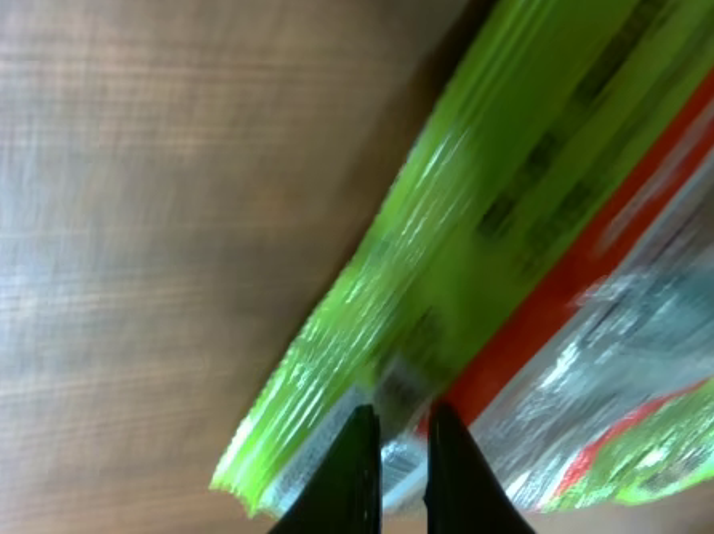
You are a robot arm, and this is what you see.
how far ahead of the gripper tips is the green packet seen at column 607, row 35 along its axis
0.8 cm.
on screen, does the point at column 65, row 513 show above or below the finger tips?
The point at column 65, row 513 appears below the finger tips in the 2D image.
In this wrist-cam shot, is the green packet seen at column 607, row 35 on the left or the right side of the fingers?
The answer is right.
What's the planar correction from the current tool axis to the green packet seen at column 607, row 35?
You'd move 2.9 cm right and 6.7 cm up.
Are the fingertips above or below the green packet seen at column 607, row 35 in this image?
The fingertips appear below the green packet seen at column 607, row 35 in the image.
